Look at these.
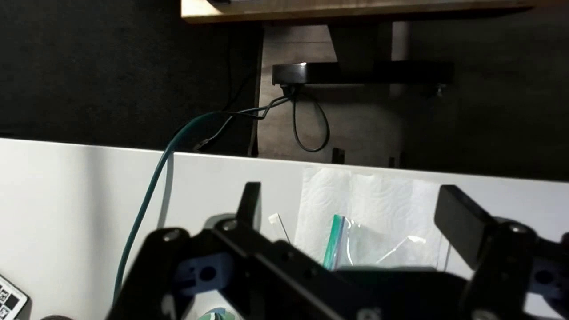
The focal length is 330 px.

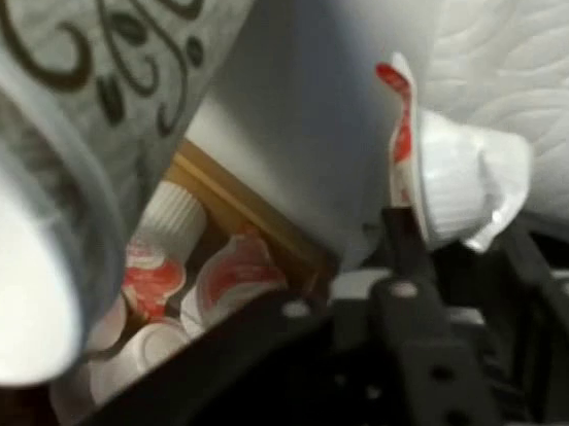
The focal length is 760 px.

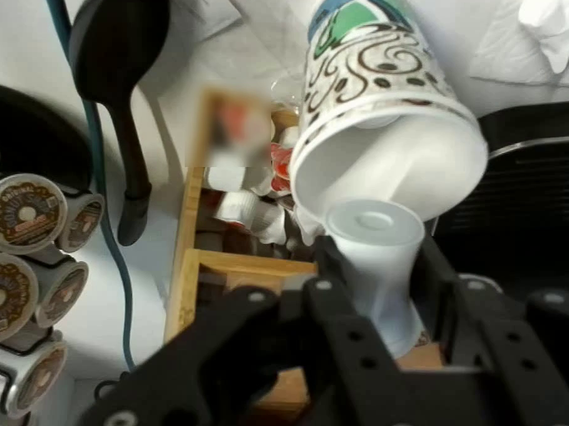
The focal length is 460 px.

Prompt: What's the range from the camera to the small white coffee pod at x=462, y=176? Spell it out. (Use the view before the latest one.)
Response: fifteen centimetres

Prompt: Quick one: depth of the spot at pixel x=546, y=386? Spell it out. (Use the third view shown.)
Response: eight centimetres

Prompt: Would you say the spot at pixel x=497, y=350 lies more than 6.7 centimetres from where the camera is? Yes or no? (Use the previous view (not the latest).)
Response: yes

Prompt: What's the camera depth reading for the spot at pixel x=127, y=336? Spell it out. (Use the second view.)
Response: twenty-eight centimetres

